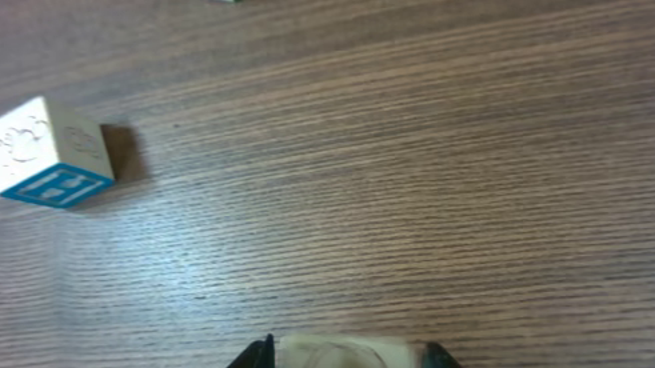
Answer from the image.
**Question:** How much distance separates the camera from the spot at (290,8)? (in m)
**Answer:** 0.193 meters

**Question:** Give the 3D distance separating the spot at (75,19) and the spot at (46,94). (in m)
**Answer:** 0.040 meters

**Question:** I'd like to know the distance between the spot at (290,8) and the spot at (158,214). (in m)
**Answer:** 0.105 meters

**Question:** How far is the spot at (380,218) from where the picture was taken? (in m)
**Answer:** 0.161 meters

